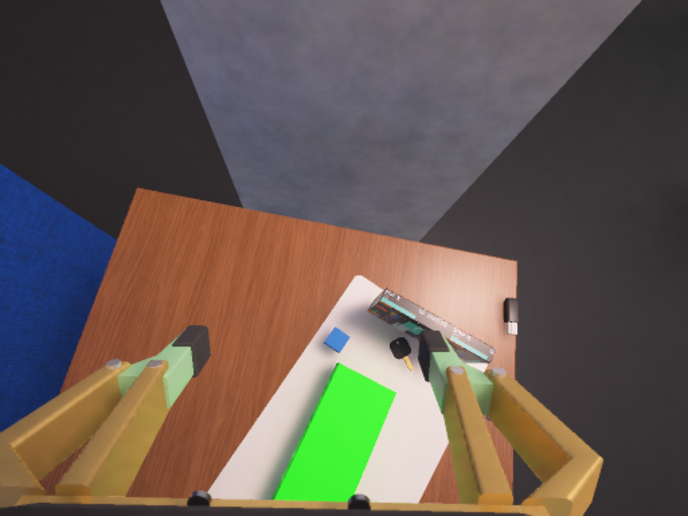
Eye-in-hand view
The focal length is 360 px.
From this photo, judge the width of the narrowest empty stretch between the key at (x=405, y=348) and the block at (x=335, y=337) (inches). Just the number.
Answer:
2.0
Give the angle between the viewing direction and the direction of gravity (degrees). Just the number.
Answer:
17
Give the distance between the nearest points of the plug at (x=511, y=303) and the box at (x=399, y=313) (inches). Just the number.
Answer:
2.4
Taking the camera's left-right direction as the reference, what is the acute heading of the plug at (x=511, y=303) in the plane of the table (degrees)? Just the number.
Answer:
83
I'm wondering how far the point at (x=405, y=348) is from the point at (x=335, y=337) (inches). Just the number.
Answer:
3.6
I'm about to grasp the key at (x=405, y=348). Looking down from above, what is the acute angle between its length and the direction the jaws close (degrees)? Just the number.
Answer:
63
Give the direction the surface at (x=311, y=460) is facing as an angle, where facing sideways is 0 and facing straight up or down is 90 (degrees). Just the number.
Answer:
90
